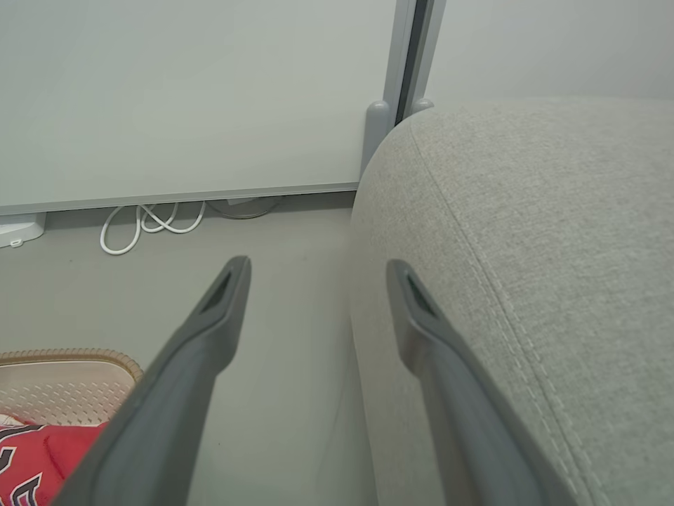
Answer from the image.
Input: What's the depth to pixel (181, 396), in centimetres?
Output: That's 6.4 cm.
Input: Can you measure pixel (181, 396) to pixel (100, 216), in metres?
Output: It comes to 0.791 m.
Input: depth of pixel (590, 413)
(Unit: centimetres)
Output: Around 12.9 cm.
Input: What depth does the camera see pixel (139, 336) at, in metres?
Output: Approximately 0.507 m.
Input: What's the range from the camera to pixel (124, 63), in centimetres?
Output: Approximately 46.0 cm.
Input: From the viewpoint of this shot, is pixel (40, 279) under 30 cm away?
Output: no
